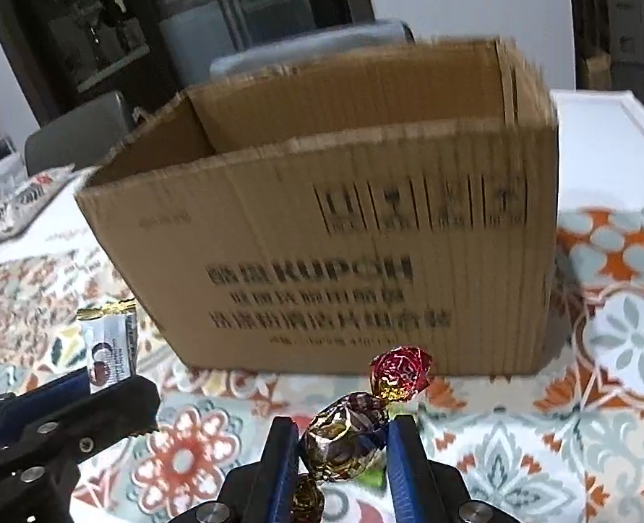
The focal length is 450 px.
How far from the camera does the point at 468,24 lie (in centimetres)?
114.2

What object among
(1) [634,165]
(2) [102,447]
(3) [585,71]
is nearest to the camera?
(2) [102,447]

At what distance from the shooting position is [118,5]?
2.75 meters

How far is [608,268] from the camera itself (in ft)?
0.89

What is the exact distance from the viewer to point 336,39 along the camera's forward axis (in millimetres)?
649

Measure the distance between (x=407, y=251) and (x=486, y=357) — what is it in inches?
3.28

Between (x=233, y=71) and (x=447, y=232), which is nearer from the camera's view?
(x=447, y=232)

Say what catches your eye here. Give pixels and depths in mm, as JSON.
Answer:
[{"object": "foil-wrapped candy", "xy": [347, 437], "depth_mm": 110}]

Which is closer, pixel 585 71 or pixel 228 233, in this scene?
pixel 228 233

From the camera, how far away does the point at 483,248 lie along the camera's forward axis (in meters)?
0.17

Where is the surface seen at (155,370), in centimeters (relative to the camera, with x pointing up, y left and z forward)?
(-8.0, 12.7, 31.4)

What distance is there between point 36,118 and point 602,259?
2.22 metres

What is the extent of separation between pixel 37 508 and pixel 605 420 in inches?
9.79

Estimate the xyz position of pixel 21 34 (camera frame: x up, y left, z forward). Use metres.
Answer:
(1.082, 1.374, 1.502)

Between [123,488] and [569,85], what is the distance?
57.92 inches

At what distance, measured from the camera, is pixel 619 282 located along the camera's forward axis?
0.846 feet

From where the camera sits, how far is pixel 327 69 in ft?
0.92

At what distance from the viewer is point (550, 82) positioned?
3.867ft
